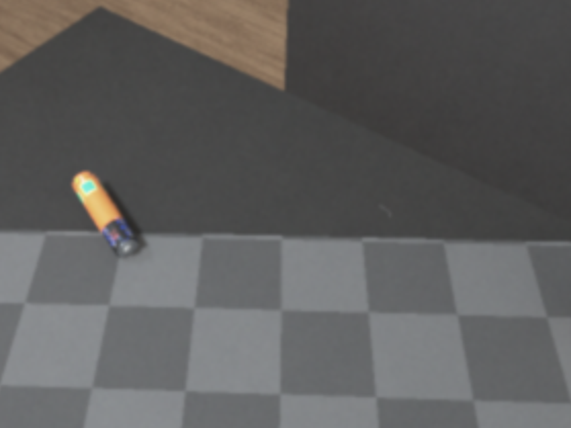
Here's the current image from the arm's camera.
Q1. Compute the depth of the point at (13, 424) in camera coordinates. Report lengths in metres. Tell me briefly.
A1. The range from the camera to the point at (13, 424) is 0.192 m.

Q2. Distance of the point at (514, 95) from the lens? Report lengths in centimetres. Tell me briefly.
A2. The camera sees the point at (514, 95) at a depth of 49.5 cm.

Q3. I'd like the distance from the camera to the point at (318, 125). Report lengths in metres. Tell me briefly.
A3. The point at (318, 125) appears at a camera distance of 0.291 m.

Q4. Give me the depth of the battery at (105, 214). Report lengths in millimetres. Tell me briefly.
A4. From the viewpoint of this photo, the battery at (105, 214) is 237 mm away.

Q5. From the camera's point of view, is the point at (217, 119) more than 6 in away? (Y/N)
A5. Y.

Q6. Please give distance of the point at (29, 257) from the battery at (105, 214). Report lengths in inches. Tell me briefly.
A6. As the crow flies, the point at (29, 257) to the battery at (105, 214) is 1.4 in.

